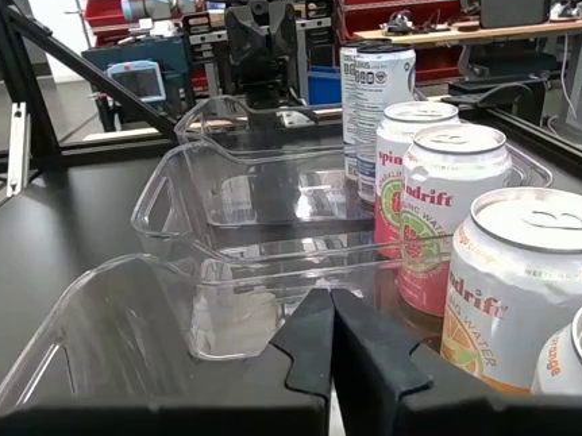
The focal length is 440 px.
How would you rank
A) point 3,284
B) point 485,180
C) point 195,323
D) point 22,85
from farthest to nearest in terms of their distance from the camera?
point 22,85 → point 3,284 → point 195,323 → point 485,180

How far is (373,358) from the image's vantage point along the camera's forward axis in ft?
0.23

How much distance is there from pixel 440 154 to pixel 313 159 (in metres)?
0.20

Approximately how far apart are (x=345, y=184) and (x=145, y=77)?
203.4 centimetres

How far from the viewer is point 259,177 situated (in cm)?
44.9

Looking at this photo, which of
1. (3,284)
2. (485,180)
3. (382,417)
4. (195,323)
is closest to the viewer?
(382,417)

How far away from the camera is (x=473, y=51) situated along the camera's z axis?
2531 millimetres

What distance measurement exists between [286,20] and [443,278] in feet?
1.20

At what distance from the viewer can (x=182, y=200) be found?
378 millimetres

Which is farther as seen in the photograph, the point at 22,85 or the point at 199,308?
the point at 22,85

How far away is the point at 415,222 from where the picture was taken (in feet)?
0.93

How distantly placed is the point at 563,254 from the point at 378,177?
0.20m

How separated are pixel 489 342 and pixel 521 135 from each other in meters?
0.58

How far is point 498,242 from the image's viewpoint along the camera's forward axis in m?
0.17

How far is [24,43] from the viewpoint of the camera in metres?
0.64

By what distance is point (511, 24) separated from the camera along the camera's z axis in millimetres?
2365

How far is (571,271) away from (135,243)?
406 mm

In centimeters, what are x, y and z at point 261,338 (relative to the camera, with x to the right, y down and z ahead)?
(-2.2, 8.8, 31.8)

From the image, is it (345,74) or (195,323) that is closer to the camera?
(195,323)

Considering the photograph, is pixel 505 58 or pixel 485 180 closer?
pixel 485 180

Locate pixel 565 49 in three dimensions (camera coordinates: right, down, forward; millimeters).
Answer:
(1869, -1151, 2996)

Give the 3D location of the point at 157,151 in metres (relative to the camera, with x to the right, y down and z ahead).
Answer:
(-0.230, -0.113, 0.751)

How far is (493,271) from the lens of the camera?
169 mm
